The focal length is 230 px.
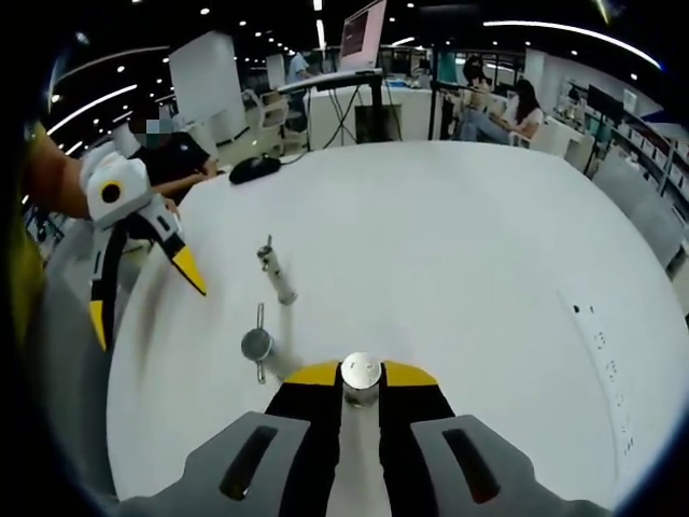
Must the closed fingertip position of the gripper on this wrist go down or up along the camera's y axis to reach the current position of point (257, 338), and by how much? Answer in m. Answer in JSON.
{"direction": "up", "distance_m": 0.020}

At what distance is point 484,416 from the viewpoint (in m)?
0.12

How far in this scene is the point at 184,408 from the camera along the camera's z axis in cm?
13.0

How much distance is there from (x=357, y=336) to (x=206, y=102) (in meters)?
4.06

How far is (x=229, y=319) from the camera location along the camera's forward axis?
0.641ft

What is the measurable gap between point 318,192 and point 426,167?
8.06 inches

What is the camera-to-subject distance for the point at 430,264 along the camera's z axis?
0.738 ft

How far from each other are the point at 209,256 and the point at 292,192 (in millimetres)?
164

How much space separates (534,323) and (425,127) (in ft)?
6.46

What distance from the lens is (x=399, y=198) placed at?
0.31 m

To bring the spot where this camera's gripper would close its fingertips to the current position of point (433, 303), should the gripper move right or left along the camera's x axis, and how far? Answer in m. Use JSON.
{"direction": "right", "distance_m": 0.067}

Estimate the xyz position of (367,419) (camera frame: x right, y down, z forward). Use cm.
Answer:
(1.0, 11.0, 13.4)

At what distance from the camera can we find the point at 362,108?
5.477 ft

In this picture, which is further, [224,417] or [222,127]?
[222,127]

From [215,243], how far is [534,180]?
61.3 cm

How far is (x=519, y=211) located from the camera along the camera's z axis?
0.28 meters

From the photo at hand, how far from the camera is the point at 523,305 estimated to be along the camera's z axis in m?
0.18

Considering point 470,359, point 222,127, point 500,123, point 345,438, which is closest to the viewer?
point 345,438

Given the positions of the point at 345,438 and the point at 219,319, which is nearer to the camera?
the point at 345,438

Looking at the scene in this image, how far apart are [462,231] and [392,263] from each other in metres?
0.11

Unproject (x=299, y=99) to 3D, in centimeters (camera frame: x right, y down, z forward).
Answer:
(-64.7, -195.3, 216.1)

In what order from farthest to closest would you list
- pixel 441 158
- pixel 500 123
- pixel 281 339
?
pixel 500 123 → pixel 441 158 → pixel 281 339

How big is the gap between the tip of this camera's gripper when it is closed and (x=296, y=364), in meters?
0.07

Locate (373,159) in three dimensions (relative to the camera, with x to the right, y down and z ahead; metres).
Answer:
(0.036, -0.199, 0.408)

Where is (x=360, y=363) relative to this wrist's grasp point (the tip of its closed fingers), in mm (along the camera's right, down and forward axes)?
(-1, -10, -15)

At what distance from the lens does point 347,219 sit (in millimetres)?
284

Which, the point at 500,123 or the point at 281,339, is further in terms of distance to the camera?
the point at 500,123
